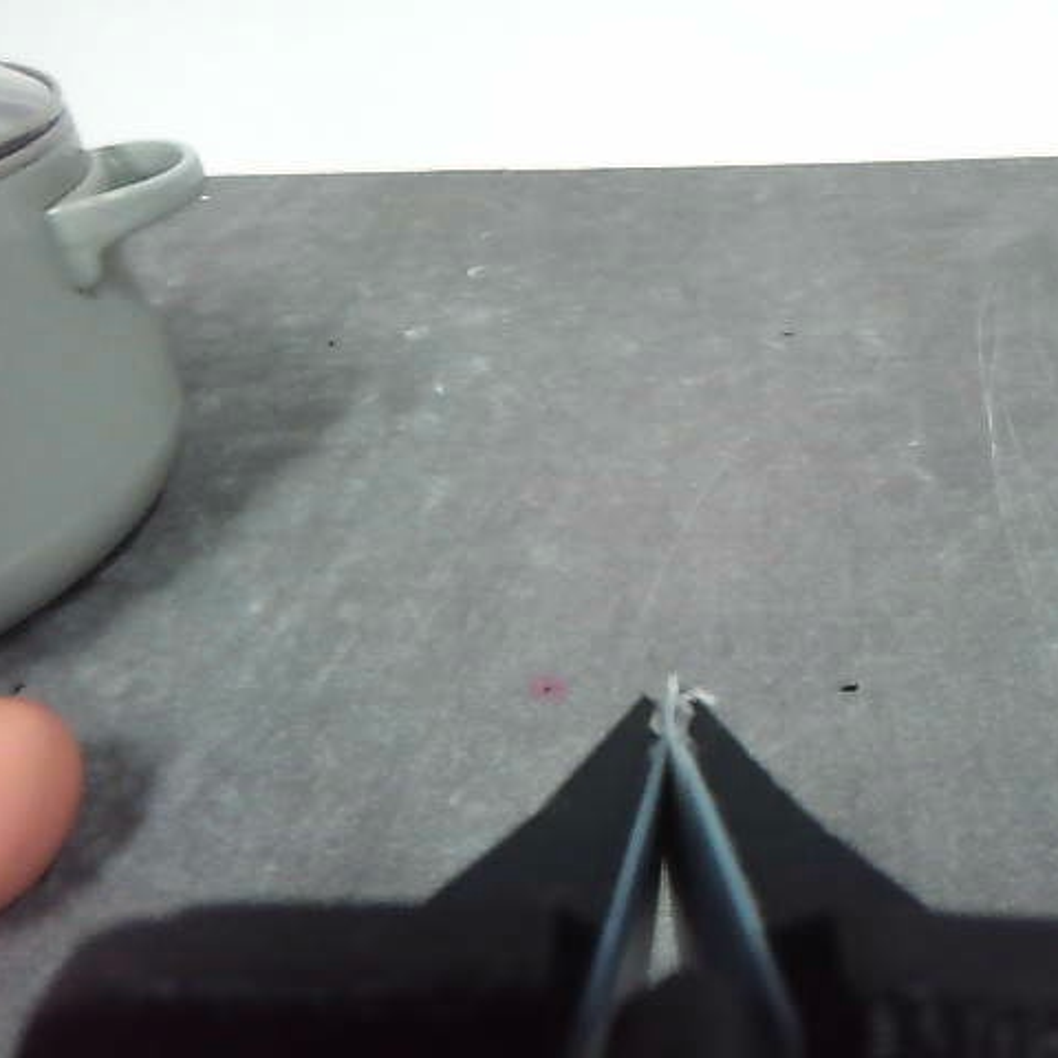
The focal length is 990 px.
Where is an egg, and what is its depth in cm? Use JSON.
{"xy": [5, 810], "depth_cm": 22.5}
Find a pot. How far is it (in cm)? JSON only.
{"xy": [45, 422], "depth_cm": 28.9}
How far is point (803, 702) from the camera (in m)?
0.29
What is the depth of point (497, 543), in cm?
35.2
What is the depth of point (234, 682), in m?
0.30
